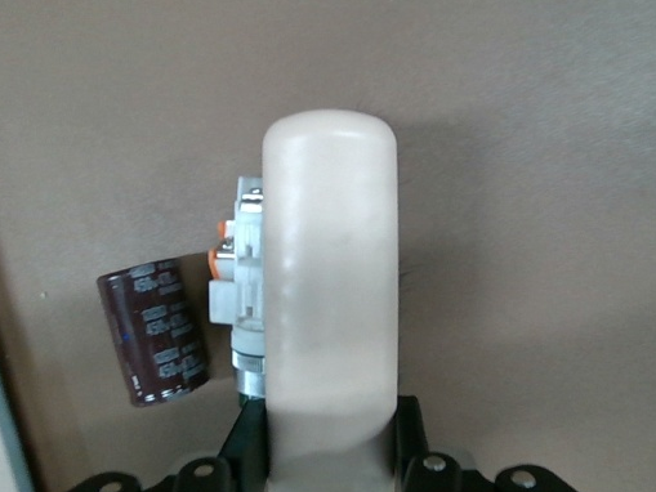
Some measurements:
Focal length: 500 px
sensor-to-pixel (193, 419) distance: 8.3 inches
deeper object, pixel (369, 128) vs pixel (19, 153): Pixel (19, 153)
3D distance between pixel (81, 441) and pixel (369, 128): 7.5 inches
